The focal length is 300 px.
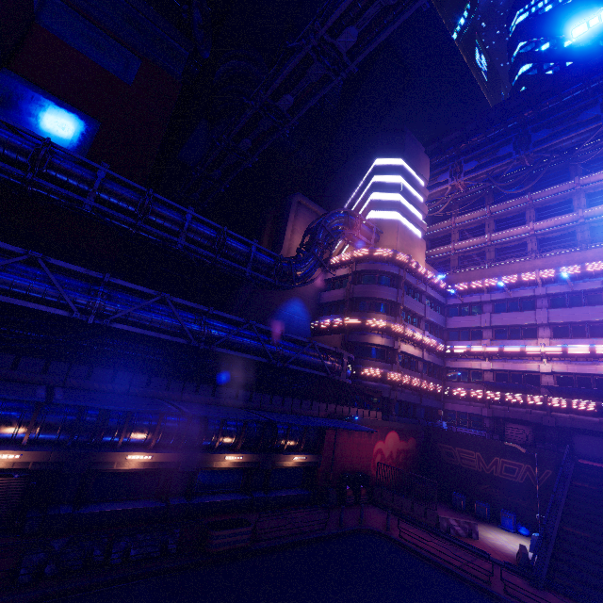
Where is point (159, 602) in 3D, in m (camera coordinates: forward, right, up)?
(9.94, -4.67, -9.92)

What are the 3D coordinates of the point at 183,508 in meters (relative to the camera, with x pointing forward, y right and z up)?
(15.51, -6.08, -10.64)

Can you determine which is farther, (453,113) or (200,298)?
(453,113)

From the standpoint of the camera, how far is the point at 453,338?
3631cm

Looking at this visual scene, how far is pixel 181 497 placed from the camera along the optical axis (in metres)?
15.9

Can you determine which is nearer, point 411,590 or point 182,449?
point 411,590

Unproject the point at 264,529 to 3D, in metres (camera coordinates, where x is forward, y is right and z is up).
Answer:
(14.73, -1.82, -11.11)

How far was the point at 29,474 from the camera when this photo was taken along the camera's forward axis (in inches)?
491

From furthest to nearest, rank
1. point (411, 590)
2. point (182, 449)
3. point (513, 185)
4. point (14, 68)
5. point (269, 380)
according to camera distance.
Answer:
point (513, 185) > point (14, 68) > point (269, 380) > point (182, 449) > point (411, 590)

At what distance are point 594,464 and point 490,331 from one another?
13991 millimetres

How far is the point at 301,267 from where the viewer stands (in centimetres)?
2577

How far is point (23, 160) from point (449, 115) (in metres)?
78.7

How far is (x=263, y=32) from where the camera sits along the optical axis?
157 ft

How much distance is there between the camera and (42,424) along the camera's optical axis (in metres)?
12.7

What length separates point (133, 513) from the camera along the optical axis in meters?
14.2

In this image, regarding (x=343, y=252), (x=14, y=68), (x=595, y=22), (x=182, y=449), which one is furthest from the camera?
(x=343, y=252)

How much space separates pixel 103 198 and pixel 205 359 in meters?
10.9

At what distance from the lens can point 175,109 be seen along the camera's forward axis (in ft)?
165

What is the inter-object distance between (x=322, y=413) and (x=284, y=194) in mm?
51638

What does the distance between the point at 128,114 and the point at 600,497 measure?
46.0m

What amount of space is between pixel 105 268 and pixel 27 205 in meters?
6.54

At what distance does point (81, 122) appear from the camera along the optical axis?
82.7 ft

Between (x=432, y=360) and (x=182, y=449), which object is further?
(x=432, y=360)
